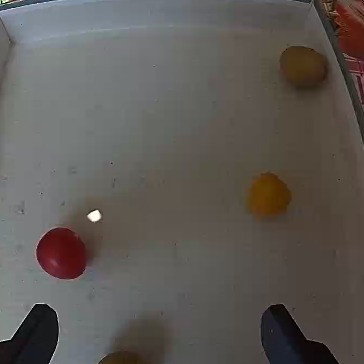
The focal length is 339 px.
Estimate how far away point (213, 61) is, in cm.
18.8
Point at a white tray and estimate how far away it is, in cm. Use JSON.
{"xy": [156, 120], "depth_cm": 17.8}
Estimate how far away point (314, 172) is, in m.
0.167
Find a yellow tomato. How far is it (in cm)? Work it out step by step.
Position in the image: (268, 195)
Opposite edges: (269, 172), (269, 218)
Size in the image = 218 - 172 = 46 px
Actual size ~ 2.1 cm
Depth = focal length * actual size / size in the image = 339 * 2.1 / 46 = 15.5 cm
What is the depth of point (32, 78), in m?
0.192
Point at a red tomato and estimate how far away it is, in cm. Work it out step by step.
Position in the image: (61, 253)
Opposite edges: (61, 227), (61, 279)
Size in the image = 279 - 227 = 52 px
Actual size ~ 2.3 cm
Depth = focal length * actual size / size in the image = 339 * 2.3 / 52 = 15.0 cm
